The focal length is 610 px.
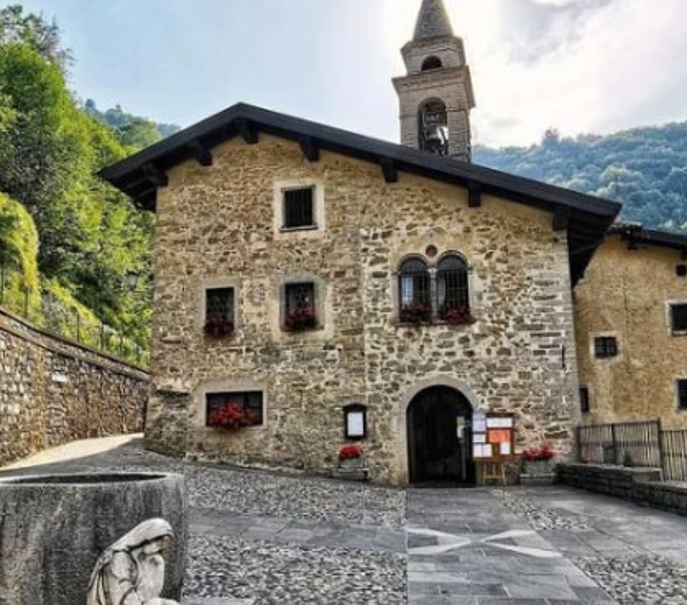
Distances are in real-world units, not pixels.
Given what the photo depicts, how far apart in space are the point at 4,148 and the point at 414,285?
59.8 feet

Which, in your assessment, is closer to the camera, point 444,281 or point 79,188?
point 444,281

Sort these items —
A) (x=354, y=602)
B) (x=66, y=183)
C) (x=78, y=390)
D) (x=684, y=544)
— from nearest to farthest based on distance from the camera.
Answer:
(x=354, y=602), (x=684, y=544), (x=78, y=390), (x=66, y=183)

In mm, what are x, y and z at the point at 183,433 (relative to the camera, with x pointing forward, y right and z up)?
(12795, -3365, -2748)

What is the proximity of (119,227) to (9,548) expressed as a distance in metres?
29.4

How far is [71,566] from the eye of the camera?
2.46 meters

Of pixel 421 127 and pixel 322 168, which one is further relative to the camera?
pixel 421 127

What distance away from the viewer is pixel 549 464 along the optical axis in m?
11.5

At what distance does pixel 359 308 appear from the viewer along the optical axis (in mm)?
12736

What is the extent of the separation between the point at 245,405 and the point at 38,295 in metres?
8.59

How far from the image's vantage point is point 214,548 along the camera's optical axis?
547 cm

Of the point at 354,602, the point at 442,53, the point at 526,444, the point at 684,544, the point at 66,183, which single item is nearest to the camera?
the point at 354,602

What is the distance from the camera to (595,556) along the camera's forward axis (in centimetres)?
541

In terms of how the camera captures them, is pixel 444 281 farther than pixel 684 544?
Yes

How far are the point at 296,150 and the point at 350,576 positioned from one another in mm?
10744

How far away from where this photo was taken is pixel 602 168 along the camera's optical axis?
75670 millimetres

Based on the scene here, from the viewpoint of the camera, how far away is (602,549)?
568 cm

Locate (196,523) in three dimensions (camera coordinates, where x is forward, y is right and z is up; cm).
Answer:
(654, -158, -238)

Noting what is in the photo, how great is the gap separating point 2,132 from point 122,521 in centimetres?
2434

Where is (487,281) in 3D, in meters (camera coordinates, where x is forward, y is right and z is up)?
(12.51, 2.93, 0.41)

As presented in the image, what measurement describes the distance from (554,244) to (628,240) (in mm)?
5623

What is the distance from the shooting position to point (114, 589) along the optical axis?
2.28 meters

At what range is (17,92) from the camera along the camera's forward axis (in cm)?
2604
